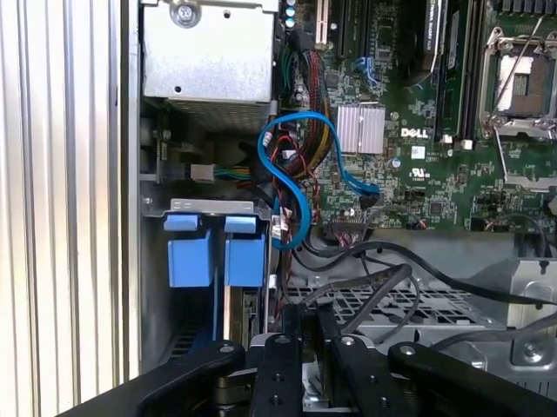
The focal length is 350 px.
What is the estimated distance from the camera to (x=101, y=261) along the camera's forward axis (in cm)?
33.2

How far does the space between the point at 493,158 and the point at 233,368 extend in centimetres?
34.1

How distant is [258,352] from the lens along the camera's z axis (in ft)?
0.36

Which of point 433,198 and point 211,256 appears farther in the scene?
point 433,198

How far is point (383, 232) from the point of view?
0.34 m

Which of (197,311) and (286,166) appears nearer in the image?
(286,166)

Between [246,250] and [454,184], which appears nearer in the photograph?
[246,250]

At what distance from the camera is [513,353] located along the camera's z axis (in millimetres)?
269

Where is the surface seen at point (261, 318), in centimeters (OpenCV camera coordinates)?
(-1.0, 6.1, 20.1)

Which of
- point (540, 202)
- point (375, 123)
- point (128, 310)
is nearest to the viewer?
point (128, 310)

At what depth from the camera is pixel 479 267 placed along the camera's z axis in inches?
14.13

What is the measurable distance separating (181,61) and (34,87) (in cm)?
23.2

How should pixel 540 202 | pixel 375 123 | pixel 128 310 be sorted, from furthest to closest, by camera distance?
1. pixel 540 202
2. pixel 375 123
3. pixel 128 310

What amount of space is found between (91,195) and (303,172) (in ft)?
0.67

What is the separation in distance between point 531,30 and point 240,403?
1.330ft

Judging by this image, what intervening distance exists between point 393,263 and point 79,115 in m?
0.34

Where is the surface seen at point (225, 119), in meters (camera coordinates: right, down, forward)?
(-0.034, -0.062, 0.227)

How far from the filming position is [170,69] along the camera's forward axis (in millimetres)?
167

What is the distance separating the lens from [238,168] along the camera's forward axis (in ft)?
0.85

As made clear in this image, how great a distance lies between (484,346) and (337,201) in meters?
0.17

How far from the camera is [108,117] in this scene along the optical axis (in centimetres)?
32.0

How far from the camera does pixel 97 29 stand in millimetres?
312

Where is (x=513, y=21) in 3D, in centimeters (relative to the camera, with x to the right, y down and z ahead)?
(22.2, -18.0, 32.0)
